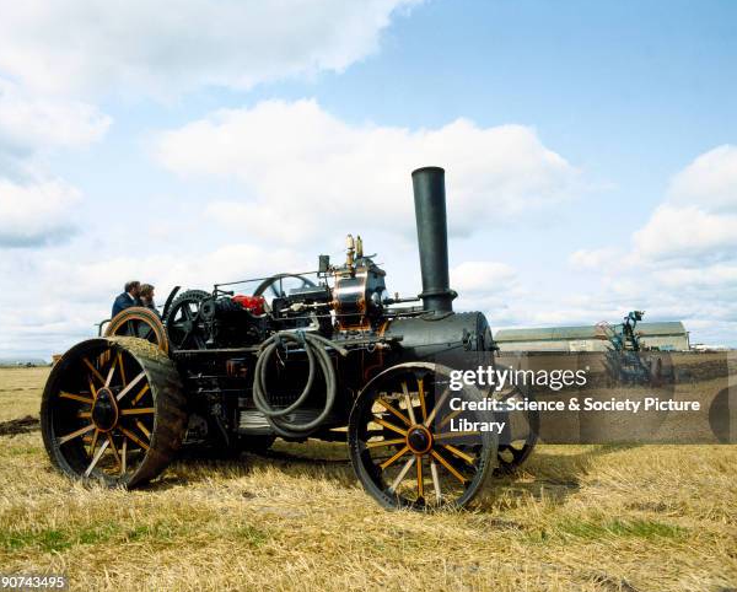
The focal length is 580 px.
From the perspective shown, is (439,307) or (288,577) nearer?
(288,577)

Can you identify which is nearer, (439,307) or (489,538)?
(489,538)

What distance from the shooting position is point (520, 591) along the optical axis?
124 inches

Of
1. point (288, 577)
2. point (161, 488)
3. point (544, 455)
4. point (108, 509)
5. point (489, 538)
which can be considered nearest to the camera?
point (288, 577)

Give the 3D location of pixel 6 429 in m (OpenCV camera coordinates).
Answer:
(-6.55, 2.42, 10.57)

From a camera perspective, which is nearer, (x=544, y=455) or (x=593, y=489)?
(x=593, y=489)

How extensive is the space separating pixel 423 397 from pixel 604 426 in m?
7.35

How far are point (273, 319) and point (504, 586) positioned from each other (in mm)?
3829

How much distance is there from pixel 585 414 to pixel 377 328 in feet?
27.5

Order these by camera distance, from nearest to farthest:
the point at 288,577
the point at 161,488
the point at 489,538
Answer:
the point at 288,577 → the point at 489,538 → the point at 161,488

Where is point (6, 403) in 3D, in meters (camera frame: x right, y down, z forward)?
(-10.67, 3.17, 17.22)

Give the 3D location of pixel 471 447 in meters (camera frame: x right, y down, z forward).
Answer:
(1.03, 1.52, 5.86)

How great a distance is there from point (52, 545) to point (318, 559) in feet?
6.15

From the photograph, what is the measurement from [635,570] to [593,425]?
8.19 meters

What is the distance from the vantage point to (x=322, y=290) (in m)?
6.09

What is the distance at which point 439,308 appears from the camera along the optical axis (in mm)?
5927

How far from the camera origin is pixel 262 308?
6.47 metres

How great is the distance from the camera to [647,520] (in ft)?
14.3

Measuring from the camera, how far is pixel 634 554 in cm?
367

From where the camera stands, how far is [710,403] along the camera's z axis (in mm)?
12750

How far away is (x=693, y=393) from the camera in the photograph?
1572 cm

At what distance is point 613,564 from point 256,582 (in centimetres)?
212

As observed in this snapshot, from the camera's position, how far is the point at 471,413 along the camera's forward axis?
4.85m
